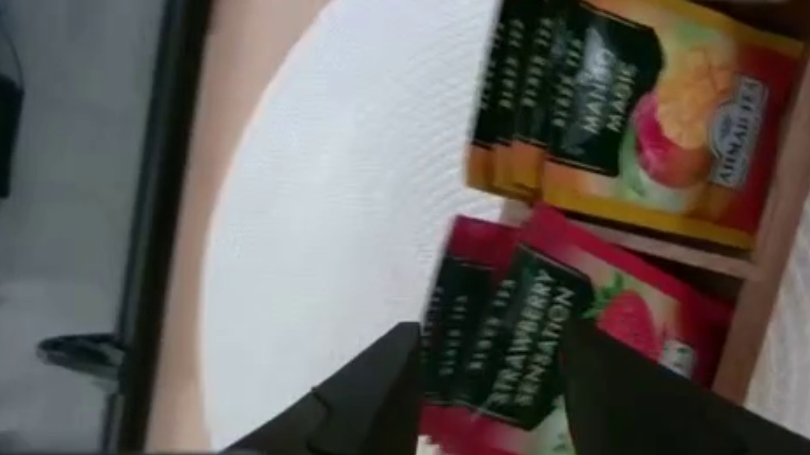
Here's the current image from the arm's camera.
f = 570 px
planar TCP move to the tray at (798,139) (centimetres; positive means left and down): (-7.6, -3.4)
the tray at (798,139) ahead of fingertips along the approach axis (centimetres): 4.1
